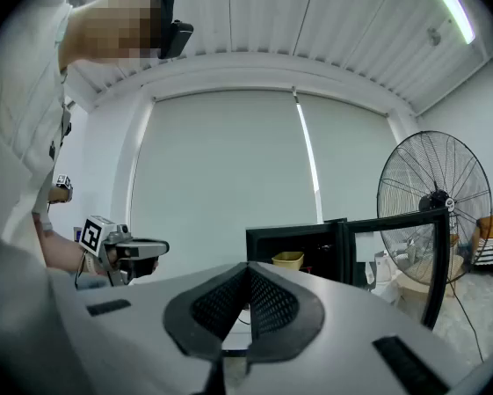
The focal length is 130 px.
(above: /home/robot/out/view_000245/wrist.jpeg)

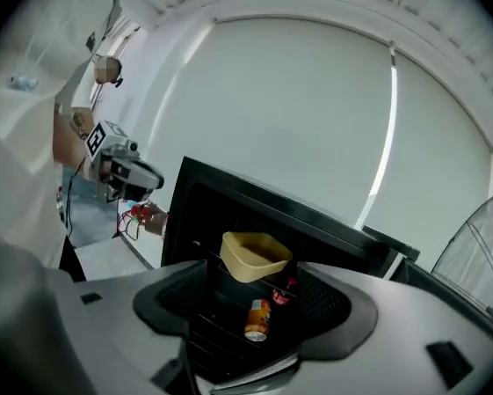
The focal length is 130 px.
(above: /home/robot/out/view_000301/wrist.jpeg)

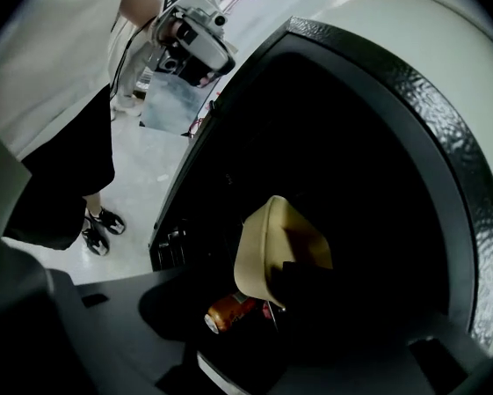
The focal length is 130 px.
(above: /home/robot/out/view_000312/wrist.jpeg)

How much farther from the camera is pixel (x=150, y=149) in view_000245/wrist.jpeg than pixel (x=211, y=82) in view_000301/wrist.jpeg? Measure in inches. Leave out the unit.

12.7

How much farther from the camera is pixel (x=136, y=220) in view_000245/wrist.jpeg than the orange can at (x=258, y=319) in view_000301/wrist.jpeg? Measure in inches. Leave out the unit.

29.9

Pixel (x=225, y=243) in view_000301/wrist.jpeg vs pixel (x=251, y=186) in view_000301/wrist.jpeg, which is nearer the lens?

pixel (x=251, y=186) in view_000301/wrist.jpeg

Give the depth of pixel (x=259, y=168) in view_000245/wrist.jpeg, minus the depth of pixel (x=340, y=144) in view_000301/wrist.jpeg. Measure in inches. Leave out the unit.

20.4

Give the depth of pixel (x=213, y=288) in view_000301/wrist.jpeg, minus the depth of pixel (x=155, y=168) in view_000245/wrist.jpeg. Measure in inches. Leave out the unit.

-23.4

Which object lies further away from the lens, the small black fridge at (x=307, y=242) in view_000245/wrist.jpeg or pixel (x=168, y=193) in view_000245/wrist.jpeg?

pixel (x=168, y=193) in view_000245/wrist.jpeg

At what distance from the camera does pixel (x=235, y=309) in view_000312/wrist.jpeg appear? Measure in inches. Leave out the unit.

9.1

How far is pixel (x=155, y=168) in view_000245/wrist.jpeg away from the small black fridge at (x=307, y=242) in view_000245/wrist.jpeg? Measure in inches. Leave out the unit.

55.1

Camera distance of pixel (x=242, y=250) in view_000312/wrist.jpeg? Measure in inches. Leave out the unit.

5.1

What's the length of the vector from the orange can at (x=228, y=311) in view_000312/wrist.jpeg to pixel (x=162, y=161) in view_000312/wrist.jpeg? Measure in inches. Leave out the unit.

49.1

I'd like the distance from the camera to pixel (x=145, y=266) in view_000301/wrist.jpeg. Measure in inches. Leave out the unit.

37.3

